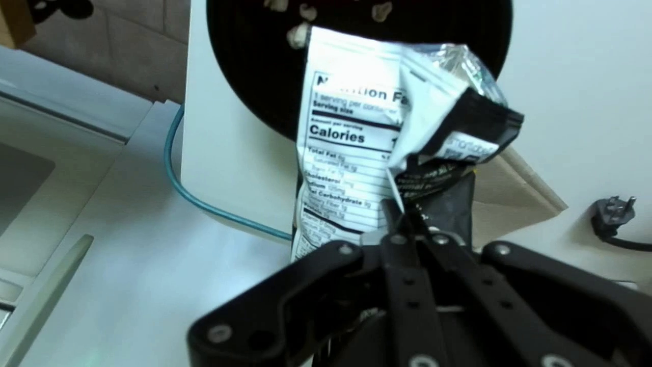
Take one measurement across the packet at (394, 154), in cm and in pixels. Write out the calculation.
Real span ≈ 7.3 cm
Edges: (296, 142), (473, 164)
Apparent span = sqrt((473 - 296)^2 + (164 - 142)^2) = 178 px
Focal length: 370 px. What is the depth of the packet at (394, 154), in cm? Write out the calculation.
Distance from the camera = focal length * real span / apparent span = 370 * 7.3 / 178 = 15.2 cm
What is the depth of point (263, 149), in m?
0.39
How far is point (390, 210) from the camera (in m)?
0.15
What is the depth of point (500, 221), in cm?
41.6
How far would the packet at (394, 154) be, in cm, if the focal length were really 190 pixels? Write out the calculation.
Distance from the camera = focal length * real span / apparent span = 190 * 7.3 / 178 = 7.8 cm
